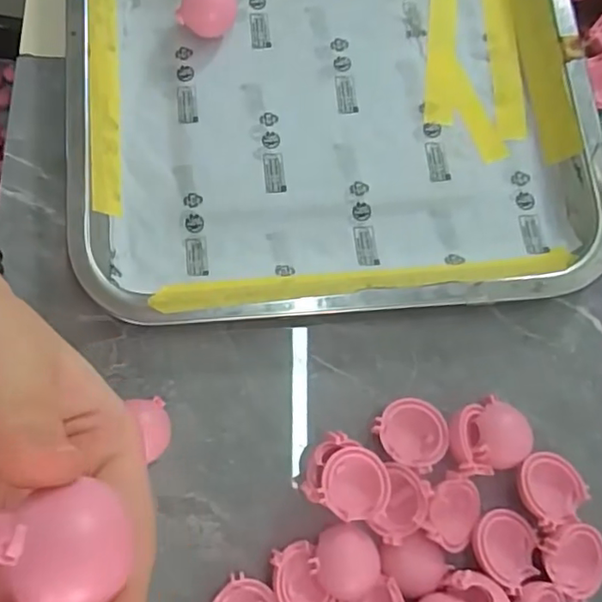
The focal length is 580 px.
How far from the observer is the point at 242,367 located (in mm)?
278

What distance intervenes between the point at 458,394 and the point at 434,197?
10.0cm

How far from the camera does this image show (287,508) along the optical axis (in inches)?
10.61

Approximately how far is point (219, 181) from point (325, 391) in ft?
0.39

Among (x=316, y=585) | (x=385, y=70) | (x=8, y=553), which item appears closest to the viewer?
(x=8, y=553)

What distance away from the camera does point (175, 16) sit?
29.7cm

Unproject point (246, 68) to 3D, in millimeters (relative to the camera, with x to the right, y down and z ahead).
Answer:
(-31, -127, 306)

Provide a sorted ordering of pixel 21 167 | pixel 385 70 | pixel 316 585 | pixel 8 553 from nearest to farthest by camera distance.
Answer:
1. pixel 8 553
2. pixel 316 585
3. pixel 21 167
4. pixel 385 70

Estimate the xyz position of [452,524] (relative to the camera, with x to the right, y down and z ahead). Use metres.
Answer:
(0.064, 0.096, 0.270)

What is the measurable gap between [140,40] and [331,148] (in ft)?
0.39

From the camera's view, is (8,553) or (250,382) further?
(250,382)

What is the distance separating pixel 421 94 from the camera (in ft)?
1.03

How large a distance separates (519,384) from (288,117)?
0.578 feet

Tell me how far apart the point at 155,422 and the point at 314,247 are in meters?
0.11

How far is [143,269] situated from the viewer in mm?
280

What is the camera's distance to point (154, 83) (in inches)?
11.79

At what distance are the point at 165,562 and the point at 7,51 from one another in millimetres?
943

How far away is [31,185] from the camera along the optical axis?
0.932 ft

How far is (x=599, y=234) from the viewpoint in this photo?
0.961 feet

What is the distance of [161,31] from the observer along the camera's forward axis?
0.30 m

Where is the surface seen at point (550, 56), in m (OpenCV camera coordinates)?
(0.128, -0.129, 0.313)

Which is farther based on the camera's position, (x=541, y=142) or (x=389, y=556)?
(x=541, y=142)

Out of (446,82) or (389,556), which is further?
(446,82)
